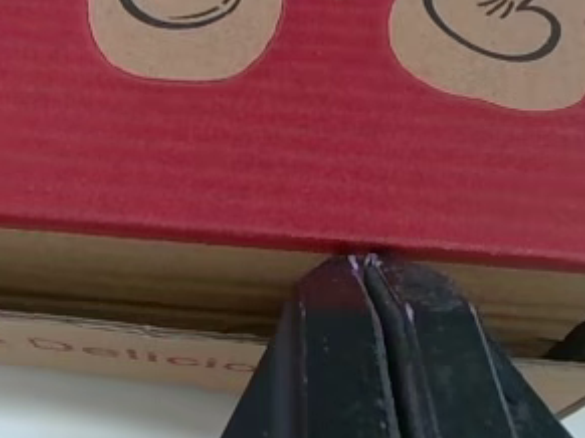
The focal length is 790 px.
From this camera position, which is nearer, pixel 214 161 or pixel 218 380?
pixel 214 161

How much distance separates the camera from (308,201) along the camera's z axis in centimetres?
9.5

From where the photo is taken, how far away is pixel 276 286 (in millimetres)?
101

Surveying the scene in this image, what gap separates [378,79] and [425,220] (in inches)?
0.85

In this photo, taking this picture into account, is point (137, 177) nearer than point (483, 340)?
No

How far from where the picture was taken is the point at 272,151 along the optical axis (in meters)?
0.10

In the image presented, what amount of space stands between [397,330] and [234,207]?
0.03 meters

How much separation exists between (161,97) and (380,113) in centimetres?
2.9

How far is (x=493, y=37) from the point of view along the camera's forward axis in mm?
110

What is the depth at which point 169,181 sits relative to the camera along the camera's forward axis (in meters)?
0.10

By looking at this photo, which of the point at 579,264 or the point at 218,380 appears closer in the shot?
the point at 579,264

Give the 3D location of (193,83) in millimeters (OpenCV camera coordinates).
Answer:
(-13, -18, 105)

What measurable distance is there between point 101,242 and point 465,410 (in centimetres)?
5.0

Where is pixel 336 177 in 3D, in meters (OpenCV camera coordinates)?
(0.005, -0.005, 0.097)

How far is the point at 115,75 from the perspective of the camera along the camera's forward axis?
0.350 ft

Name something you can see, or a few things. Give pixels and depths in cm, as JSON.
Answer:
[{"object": "box", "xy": [151, 123], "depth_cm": 10.3}]

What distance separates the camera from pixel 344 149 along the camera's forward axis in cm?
9.9

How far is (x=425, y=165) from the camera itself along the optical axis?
9.9 centimetres
